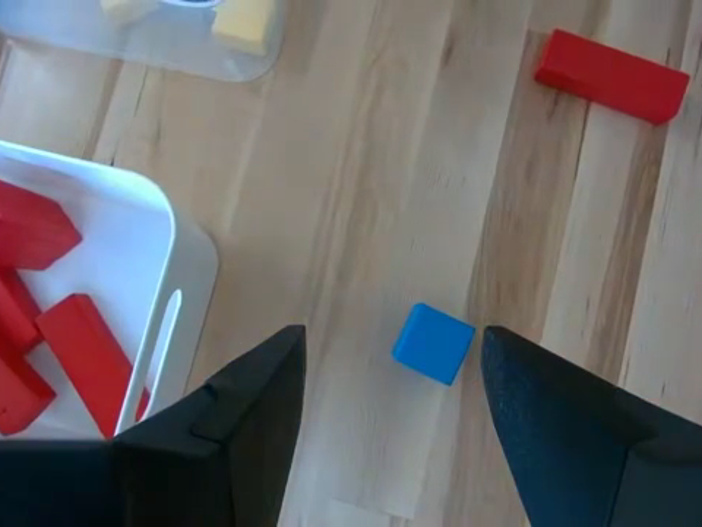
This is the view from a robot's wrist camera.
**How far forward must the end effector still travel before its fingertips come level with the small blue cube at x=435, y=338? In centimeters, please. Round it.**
Close to 10 centimeters.

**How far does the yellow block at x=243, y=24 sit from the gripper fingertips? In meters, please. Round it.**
Approximately 0.22 meters.

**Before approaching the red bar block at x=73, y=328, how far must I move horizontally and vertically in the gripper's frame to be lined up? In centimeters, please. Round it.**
The alignment correction needed for the red bar block at x=73, y=328 in the end effector's frame is 16 centimeters to the left and 6 centimeters down.

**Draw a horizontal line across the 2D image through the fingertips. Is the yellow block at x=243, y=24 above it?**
Yes.

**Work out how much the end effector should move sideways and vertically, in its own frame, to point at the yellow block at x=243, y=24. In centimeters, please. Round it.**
The sideways and vertical offset from the gripper's axis to the yellow block at x=243, y=24 is 7 centimeters to the left and 9 centimeters up.

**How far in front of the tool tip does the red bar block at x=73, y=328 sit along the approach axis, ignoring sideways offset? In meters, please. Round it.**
Around 0.12 meters to go.

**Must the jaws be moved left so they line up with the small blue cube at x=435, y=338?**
No

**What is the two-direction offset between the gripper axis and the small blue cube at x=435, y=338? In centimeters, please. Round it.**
The in-plane displacement from the gripper axis to the small blue cube at x=435, y=338 amounts to 3 centimeters to the right and 5 centimeters down.

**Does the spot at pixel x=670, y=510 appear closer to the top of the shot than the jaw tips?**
No.

